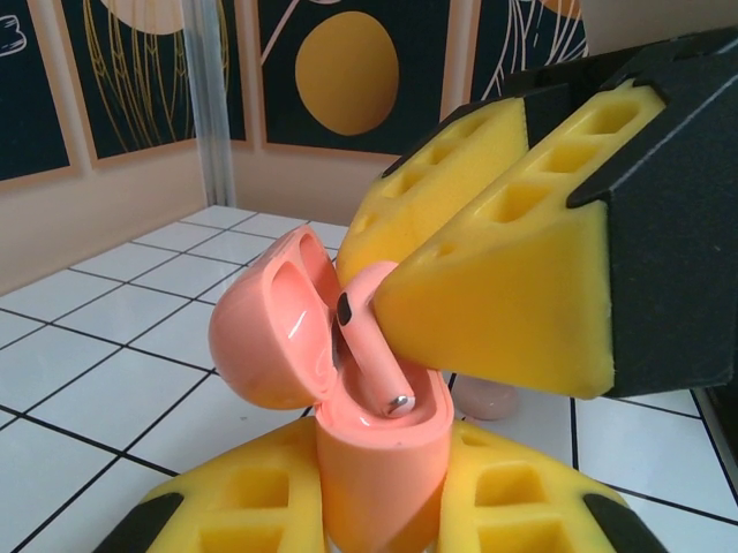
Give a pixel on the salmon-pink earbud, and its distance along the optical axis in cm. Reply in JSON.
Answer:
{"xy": [369, 346], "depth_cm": 7.8}

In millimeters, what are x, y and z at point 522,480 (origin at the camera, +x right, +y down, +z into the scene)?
(24, 31, 69)

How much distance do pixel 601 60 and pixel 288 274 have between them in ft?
0.31

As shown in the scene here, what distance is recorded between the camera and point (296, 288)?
3.09 inches

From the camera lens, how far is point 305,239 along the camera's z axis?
9.3cm

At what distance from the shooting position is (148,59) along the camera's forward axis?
2.248 ft

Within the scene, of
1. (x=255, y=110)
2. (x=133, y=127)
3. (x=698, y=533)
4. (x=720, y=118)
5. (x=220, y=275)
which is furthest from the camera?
(x=255, y=110)

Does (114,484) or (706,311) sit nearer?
(706,311)

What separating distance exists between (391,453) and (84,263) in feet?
2.12

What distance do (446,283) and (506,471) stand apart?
0.03m

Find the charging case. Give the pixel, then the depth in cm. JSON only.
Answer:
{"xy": [381, 471], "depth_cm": 6.2}

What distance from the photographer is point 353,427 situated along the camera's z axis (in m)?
0.07

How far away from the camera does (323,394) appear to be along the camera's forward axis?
0.07m

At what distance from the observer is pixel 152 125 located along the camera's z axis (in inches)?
28.20

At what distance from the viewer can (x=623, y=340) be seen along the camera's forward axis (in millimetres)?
71

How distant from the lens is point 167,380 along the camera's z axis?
38.9 centimetres

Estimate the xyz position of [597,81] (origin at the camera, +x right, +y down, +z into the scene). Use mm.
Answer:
(58, -50, 113)

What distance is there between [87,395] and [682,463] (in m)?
0.46

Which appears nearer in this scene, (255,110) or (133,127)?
(133,127)
